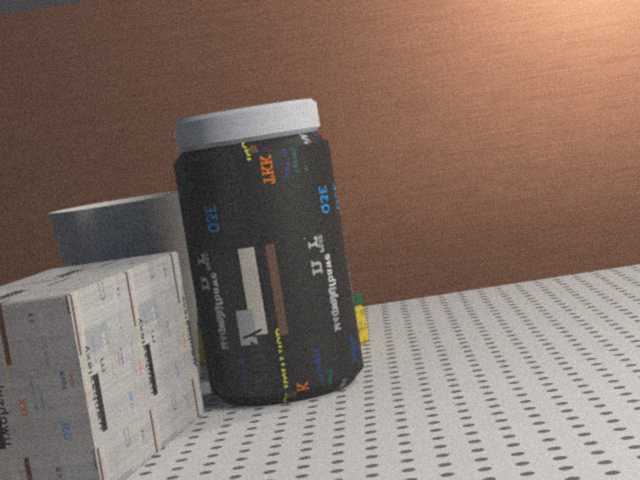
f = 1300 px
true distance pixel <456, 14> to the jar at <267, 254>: 60cm
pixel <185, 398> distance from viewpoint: 57cm
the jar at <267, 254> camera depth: 57cm
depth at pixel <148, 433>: 52cm
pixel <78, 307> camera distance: 47cm
